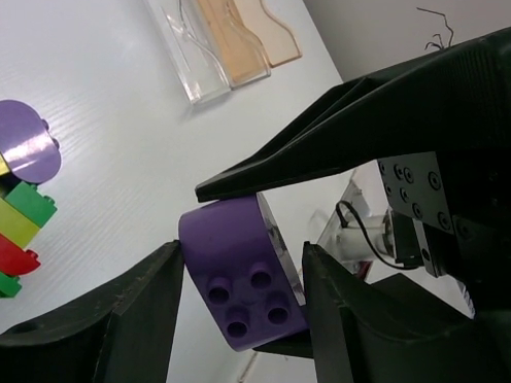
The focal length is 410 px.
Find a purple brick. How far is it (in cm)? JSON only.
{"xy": [235, 278], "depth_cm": 14.3}
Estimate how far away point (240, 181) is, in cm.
14.7
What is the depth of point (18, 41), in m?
0.328
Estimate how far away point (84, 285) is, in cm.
33.4
